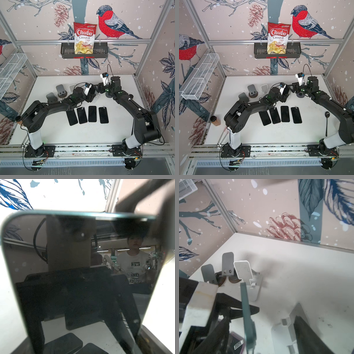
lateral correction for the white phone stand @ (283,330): Right
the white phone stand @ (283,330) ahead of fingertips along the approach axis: 109 millimetres
